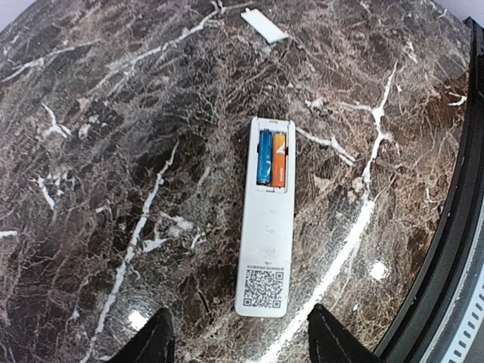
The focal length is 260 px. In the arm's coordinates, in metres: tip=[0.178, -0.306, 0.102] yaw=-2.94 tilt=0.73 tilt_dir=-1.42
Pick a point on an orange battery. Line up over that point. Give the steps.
Orange battery: pixel (277, 181)
Where the gripper would land: (236, 298)
Gap right in the picture ≈ 0.031 m
Gap up in the picture ≈ 0.082 m
Picture right, in the arm's axes = (cos(yaw), sin(yaw)) = (cos(-2.94), sin(-2.94)) = (-0.980, -0.200)
Picture up, in the arm's axes = (-sin(yaw), cos(yaw)) = (0.200, -0.980)
Move = gap right × picture right + gap up × picture up = 0.031 × (-0.980, -0.200) + 0.082 × (0.200, -0.980) = (-0.014, -0.087) m
Goal = tip + move = (0.178, -0.306) + (-0.014, -0.087) = (0.164, -0.393) m
Length of the move = √((-0.014)² + (-0.087)²) = 0.088 m
Lined up before the move (within 0.02 m)? 0.088 ≥ 0.02, so no
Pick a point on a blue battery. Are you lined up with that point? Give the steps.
Blue battery: pixel (265, 160)
Where the gripper would land: (236, 298)
Gap right in the picture ≈ 0.022 m
Gap up in the picture ≈ 0.098 m
Picture right, in the arm's axes = (cos(yaw), sin(yaw)) = (cos(-2.94), sin(-2.94)) = (-0.980, -0.200)
Picture up, in the arm's axes = (-sin(yaw), cos(yaw)) = (0.200, -0.980)
Move = gap right × picture right + gap up × picture up = 0.022 × (-0.980, -0.200) + 0.098 × (0.200, -0.980) = (-0.002, -0.100) m
Goal = tip + move = (0.178, -0.306) + (-0.002, -0.100) = (0.176, -0.406) m
Length of the move = √((-0.002)² + (-0.100)²) = 0.100 m
Lined up (within 0.02 m)? 0.100 ≥ 0.02, so no
